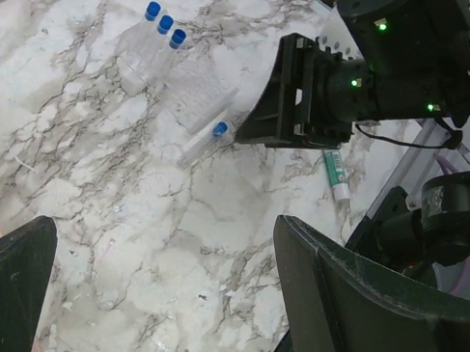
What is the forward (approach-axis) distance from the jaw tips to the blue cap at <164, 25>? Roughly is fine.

12 in

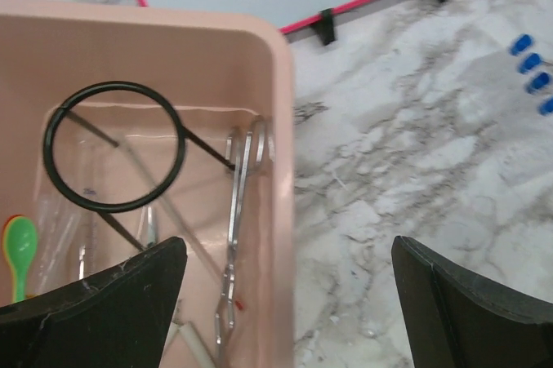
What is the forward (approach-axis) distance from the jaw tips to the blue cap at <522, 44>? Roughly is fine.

9 in

